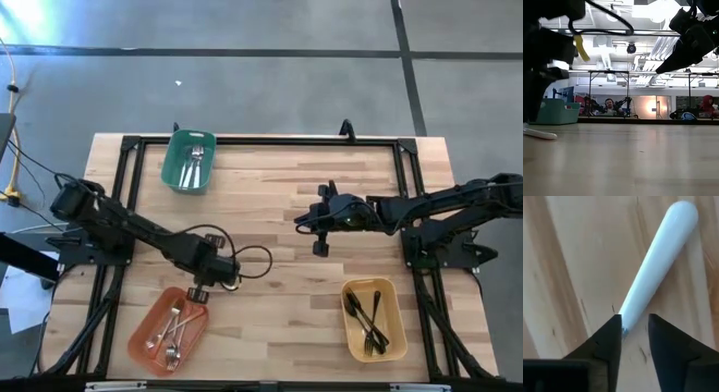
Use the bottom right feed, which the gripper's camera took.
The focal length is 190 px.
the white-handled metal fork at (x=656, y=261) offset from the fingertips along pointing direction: 1.3 cm
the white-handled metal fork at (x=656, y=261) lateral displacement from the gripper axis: 1.1 cm right
